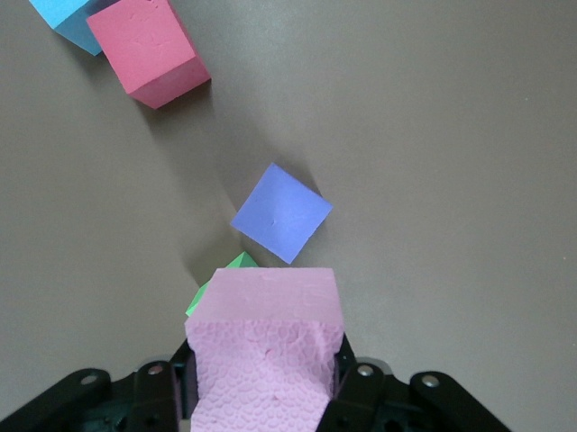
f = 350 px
what depth is the spot at pixel (365, 210) at
A rough figure will do.
Answer:
approximately 344 millimetres
Which is the far one, the spot at pixel (372, 319) or the spot at pixel (270, 222)?
Answer:
the spot at pixel (372, 319)
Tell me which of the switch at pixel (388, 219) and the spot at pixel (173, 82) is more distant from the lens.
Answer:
The camera can't see the switch from here.
Of the pink block at pixel (266, 346) and the spot at pixel (17, 160), which sits deeper in the scene?
Answer:
the spot at pixel (17, 160)
